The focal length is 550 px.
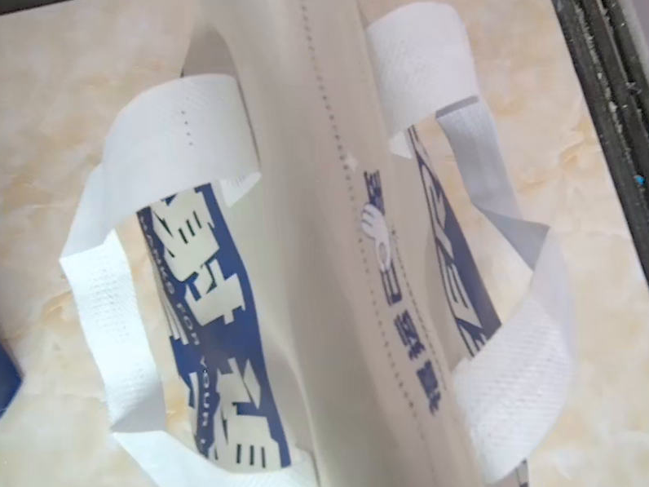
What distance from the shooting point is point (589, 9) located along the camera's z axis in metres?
0.417

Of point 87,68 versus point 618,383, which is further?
point 87,68

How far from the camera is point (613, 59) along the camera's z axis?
412 millimetres

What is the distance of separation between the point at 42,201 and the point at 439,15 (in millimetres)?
312

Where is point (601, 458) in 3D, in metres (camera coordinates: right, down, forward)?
(0.175, 0.126, 0.339)

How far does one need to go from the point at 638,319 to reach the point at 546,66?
17.4cm

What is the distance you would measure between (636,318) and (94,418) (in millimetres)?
350

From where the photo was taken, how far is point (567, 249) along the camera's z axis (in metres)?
0.362

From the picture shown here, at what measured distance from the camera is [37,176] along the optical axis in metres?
0.369

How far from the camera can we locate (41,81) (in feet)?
1.249

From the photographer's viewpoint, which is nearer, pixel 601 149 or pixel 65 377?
pixel 65 377

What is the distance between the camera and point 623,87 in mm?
406

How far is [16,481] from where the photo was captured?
0.336 m

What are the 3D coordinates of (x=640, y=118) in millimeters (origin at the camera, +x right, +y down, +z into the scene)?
(239, -88, 403)

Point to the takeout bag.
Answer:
[288, 67]

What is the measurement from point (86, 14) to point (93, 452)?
0.273 m

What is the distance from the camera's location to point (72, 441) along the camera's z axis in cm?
34.0
